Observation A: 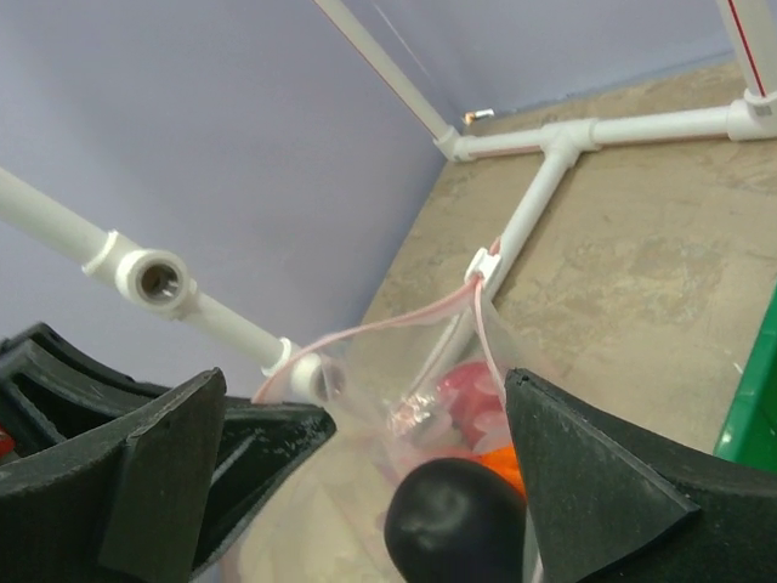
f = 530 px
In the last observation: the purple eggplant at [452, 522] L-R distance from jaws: Right 41 millimetres
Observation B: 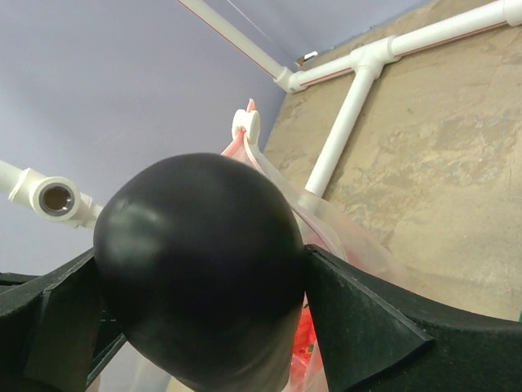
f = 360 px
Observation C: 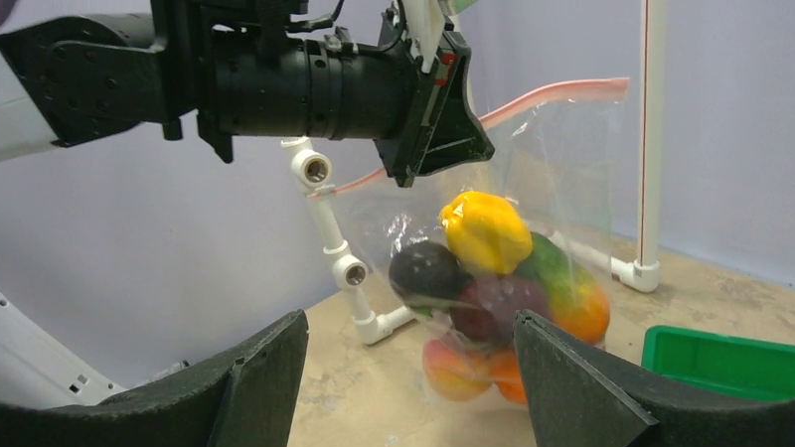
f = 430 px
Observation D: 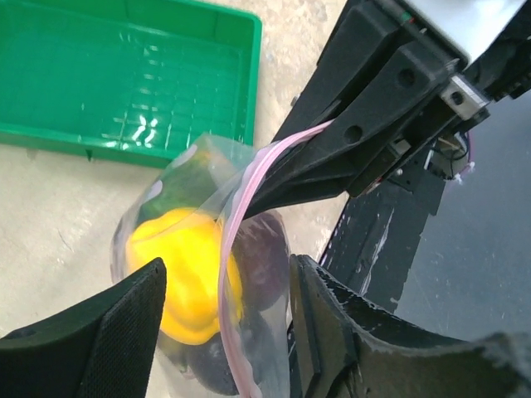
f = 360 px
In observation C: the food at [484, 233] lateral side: Right
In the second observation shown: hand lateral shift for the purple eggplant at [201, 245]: Left 1 millimetre
